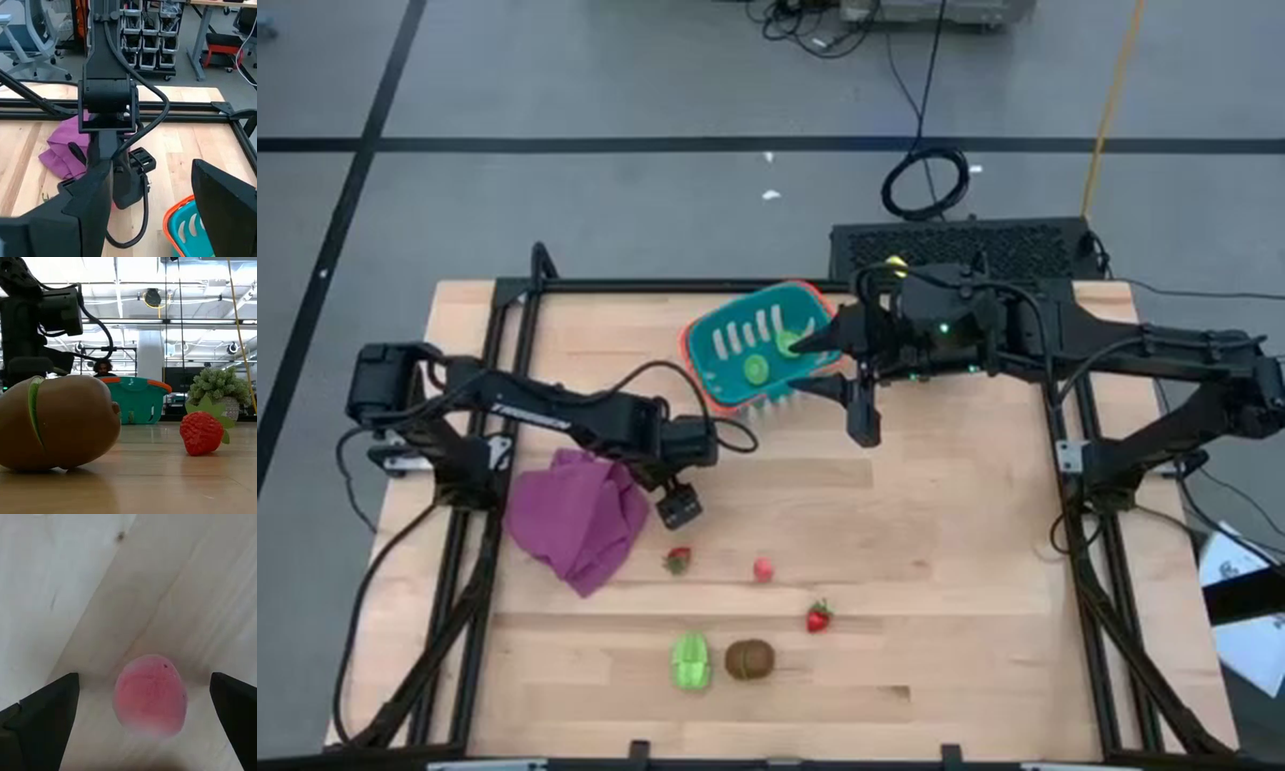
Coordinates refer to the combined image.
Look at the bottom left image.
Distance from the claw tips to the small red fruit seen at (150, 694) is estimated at two centimetres.
